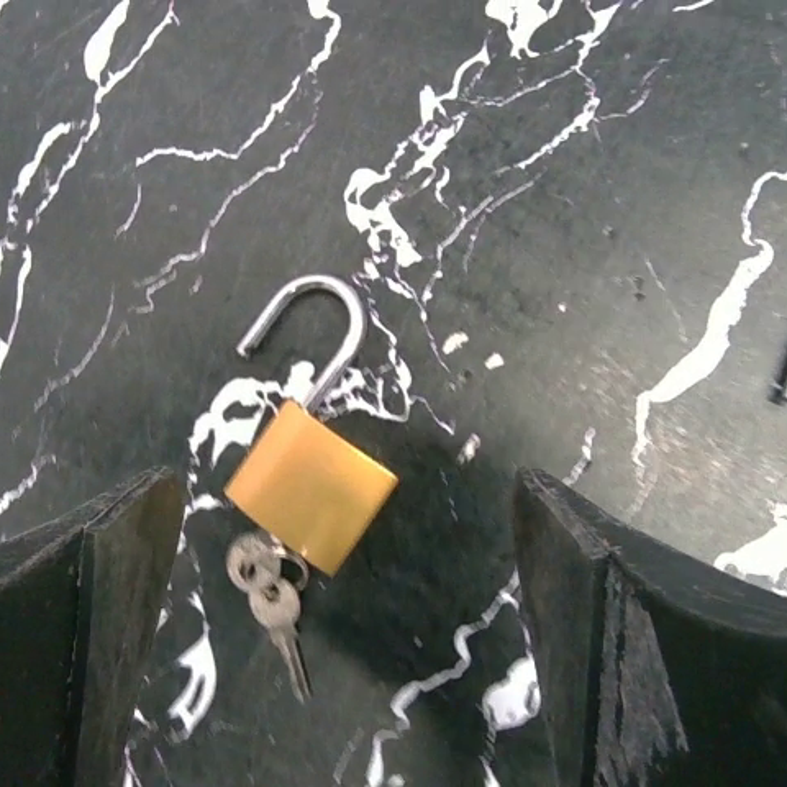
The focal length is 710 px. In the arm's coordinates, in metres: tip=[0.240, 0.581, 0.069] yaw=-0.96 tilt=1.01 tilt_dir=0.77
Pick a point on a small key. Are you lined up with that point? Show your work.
Small key: at (253, 556)
Going straight down, the gripper lands at: (375, 485)
Gap right in the image ≈ -0.034 m
Gap up in the image ≈ -0.019 m
Image right, in the arm's axes = (cos(yaw), sin(yaw)) = (cos(-0.96), sin(-0.96)) = (0.574, -0.819)
Image up, in the arm's axes = (-sin(yaw), cos(yaw)) = (0.819, 0.574)
Move = gap right × image right + gap up × image up = -0.034 × (0.574, -0.819) + (-0.019) × (0.819, 0.574) = (-0.035, 0.017) m
Goal = tip + move = (0.240, 0.581) + (-0.035, 0.017) = (0.205, 0.598) m
Length of the move = √((-0.035)² + 0.017²) = 0.039 m
Lined up (within 0.02 m)? 0.039 ≥ 0.02, so no
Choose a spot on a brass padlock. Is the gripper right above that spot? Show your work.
Brass padlock: at (312, 487)
Going straight down, the gripper lands at: (375, 485)
Gap right in the image ≈ -0.016 m
Gap up in the image ≈ -0.001 m
Image right, in the arm's axes = (cos(yaw), sin(yaw)) = (cos(-0.96), sin(-0.96)) = (0.574, -0.819)
Image up, in the arm's axes = (-sin(yaw), cos(yaw)) = (0.819, 0.574)
Move = gap right × image right + gap up × image up = -0.016 × (0.574, -0.819) + (-0.001) × (0.819, 0.574) = (-0.010, 0.013) m
Goal = tip + move = (0.240, 0.581) + (-0.010, 0.013) = (0.230, 0.594) m
Length of the move = √((-0.010)² + 0.013²) = 0.016 m
Lined up (within 0.02 m)? 0.016 < 0.02, so yes
